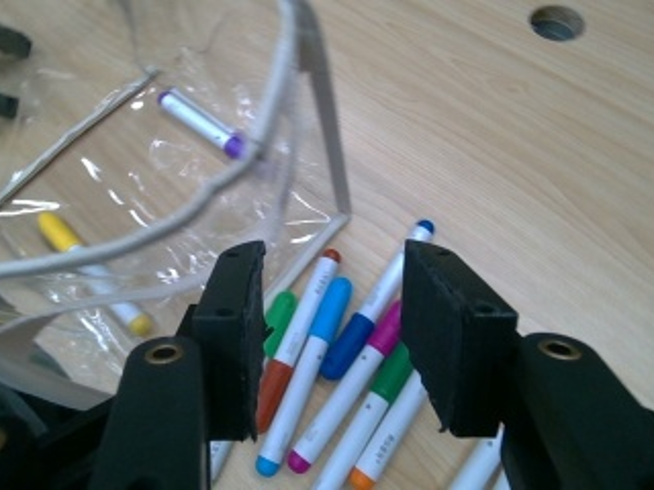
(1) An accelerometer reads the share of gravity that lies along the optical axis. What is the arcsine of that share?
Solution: Roughly 65 degrees.
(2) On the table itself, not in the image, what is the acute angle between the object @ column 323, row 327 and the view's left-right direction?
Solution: Roughly 67 degrees.
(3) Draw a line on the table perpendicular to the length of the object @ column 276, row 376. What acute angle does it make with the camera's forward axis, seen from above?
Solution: Roughly 68 degrees.
